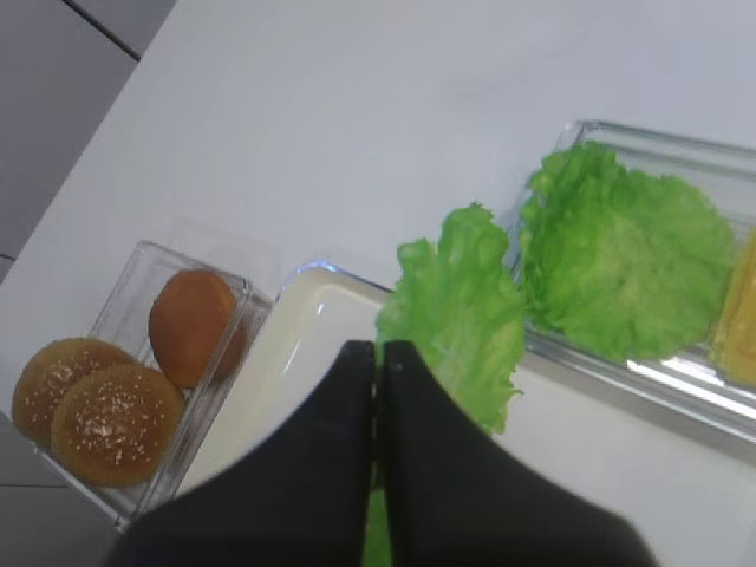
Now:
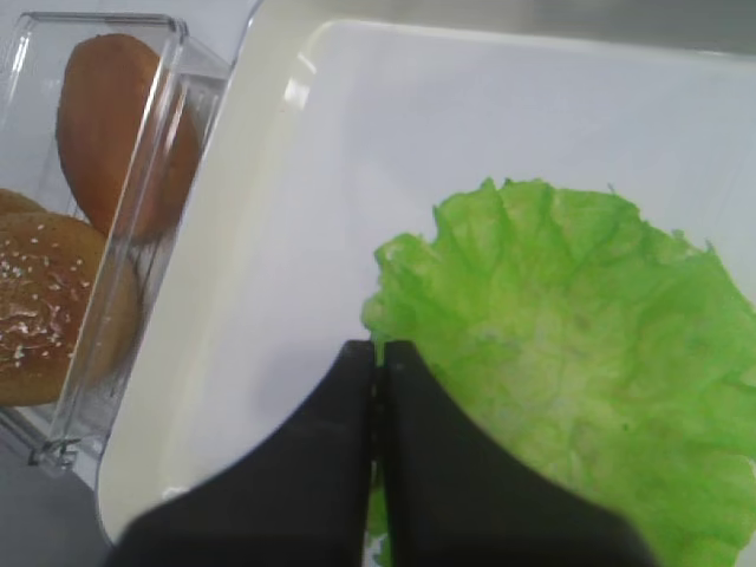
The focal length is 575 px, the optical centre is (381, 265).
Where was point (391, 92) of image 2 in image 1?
[357, 334]
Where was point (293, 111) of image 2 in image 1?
[301, 329]
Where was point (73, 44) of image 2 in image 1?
[176, 270]
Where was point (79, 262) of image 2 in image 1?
[160, 402]
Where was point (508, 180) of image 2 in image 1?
hidden
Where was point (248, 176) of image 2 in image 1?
[270, 363]
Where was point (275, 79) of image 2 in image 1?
[294, 311]
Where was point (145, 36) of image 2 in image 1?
[225, 280]
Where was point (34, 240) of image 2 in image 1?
[136, 386]
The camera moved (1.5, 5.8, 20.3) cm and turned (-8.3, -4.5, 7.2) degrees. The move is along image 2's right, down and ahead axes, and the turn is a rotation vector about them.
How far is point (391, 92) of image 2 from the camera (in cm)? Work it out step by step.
Same point in image 1: (357, 334)
Lens distortion: small
With the camera's turn undone = (357, 334) rotated by (8.3, 4.5, -7.2) degrees = (406, 250)
Disparity in y = 250 - 92 = 158 px
Pixels from centre = 250 - 265 = -15 px
Depth = (focal length × move down - pixels from centre × move ahead) / disparity = (575 × 5.8 - (-15) × 20.3) / 158 = (3335 - (-304.5)) / 158 = 3639.5 / 158 = 23.0 cm
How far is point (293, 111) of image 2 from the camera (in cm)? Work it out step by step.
Same point in image 1: (301, 329)
Lens distortion: small
With the camera's turn undone = (301, 329) rotated by (8.3, 4.5, -7.2) degrees = (350, 252)
Disparity in y = 252 - 111 = 141 px
Pixels from centre = 252 - 265 = -13 px
Depth = (focal length × move down - pixels from centre × move ahead) / disparity = (575 × 5.8 - (-13) × 20.3) / 141 = (3335 - (-263.9)) / 141 = 3598.9 / 141 = 25.5 cm
